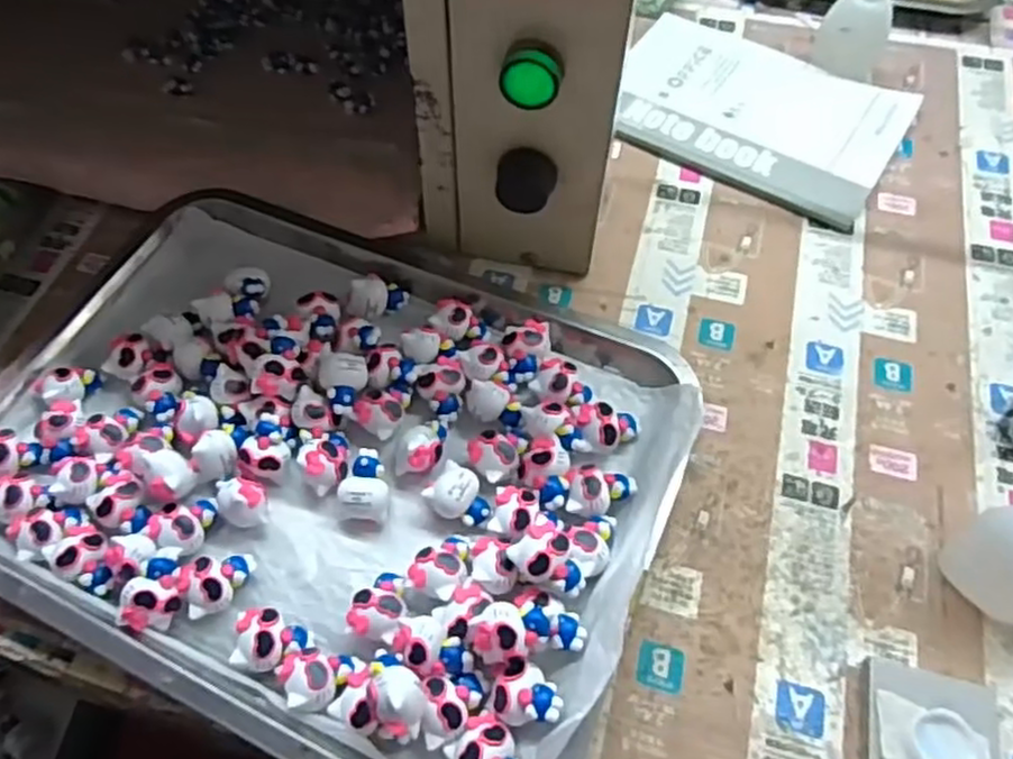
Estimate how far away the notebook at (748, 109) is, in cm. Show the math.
Opposite edges: (621, 78), (888, 165)
Real span ≈ 19.8 cm
Span in the image = sqrt((888 - 621)^2 + (165 - 78)^2) = 281 px
Focal length ≈ 780 px
Depth = focal length * real span / span in the image = 780 * 19.8 / 281 = 55.0 cm
